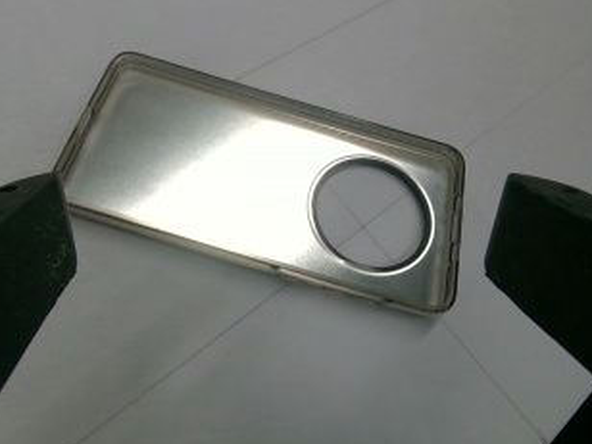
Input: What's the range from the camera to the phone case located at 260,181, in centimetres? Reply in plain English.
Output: Roughly 18.2 centimeters.
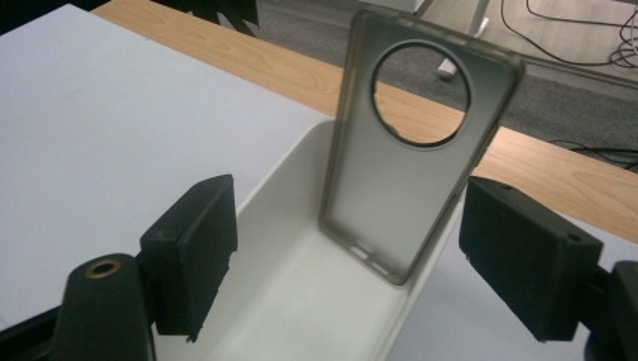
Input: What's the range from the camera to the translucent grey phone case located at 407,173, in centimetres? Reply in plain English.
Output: Roughly 18.7 centimeters.
